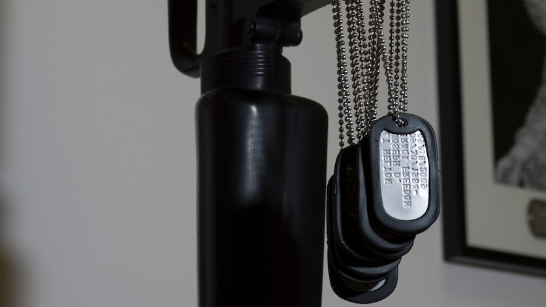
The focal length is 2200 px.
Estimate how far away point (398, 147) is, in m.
0.978
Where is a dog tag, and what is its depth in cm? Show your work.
Position in the image: (401, 176)
Edge pixels: (405, 112), (405, 236)
Apparent size = 236 - 112 = 124 px
True size ~ 5.5 cm
Distance = focal length * true size / apparent size = 2200 * 5.5 / 124 = 97.6 cm
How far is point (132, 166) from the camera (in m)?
1.316
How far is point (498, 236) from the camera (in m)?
1.457
